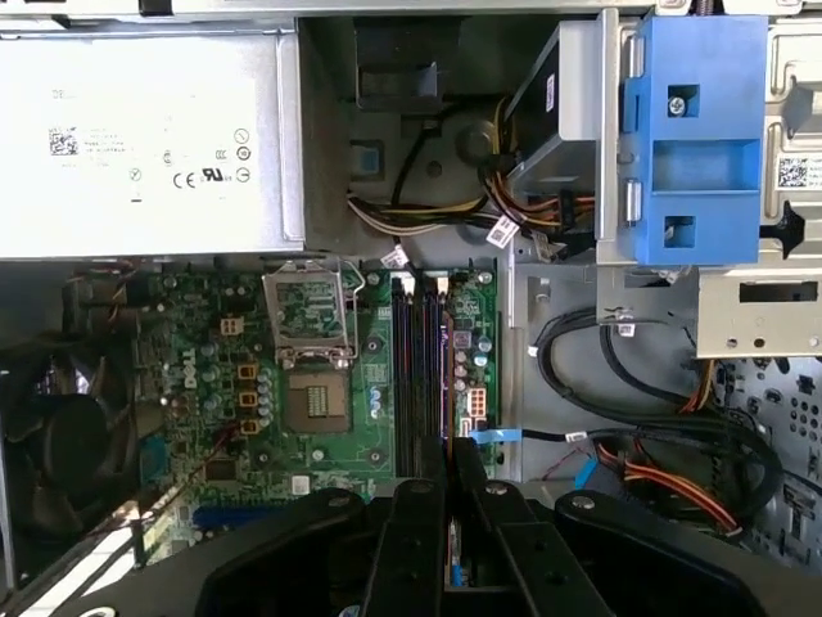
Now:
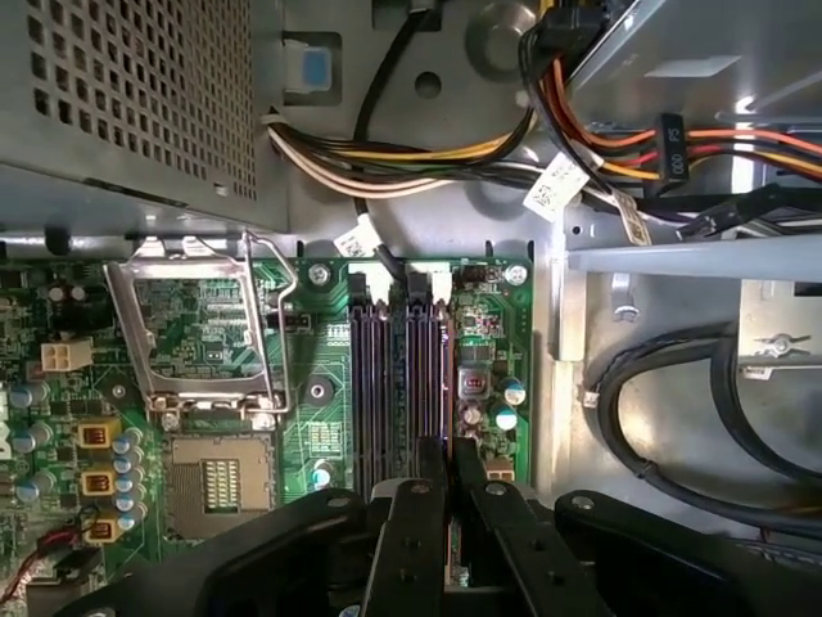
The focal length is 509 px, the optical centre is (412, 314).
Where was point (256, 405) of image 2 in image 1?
[338, 354]
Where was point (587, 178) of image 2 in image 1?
[518, 227]
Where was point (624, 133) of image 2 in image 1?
[544, 197]
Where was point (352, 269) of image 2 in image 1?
[392, 275]
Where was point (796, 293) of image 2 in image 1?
[627, 287]
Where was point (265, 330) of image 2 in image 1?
[345, 310]
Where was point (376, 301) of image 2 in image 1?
[407, 293]
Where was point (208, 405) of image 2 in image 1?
[312, 354]
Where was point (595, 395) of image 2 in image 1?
[535, 348]
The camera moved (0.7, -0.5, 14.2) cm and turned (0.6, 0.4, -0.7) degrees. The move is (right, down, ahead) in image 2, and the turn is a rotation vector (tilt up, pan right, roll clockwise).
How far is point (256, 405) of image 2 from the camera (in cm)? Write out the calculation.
Match in image 1: (338, 354)
Lens distortion: small
With the camera's turn undone = (338, 354) rotated by (-0.6, -0.4, 0.7) degrees = (334, 358)
Parallax in x = 334 − 256 = 78 px
Pixels from centre = 334 − 412 = -78 px
Depth = (focal length × move right − pixels from centre × move ahead) ÷ parallax = (509 × 0.7 − (-78) × 14.2) ÷ 78 = (356.3 − (-1107.6)) ÷ 78 = 1463.9 ÷ 78 = 18.8 cm
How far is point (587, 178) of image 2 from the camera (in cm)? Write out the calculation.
Match in image 1: (518, 227)
Lens distortion: small
With the camera's turn undone = (518, 227) rotated by (-0.6, -0.4, 0.7) degrees = (515, 234)
Parallax in x = 515 − 587 = -72 px
Pixels from centre = 515 − 412 = 103 px
Depth = (focal length × move right − pixels from centre × move ahead) ÷ parallax = (509 × 0.7 − 103 × 14.2) ÷ (-72) = (356.3 − 1462.6) ÷ (-72) = -1106.3 ÷ (-72) = 15.4 cm
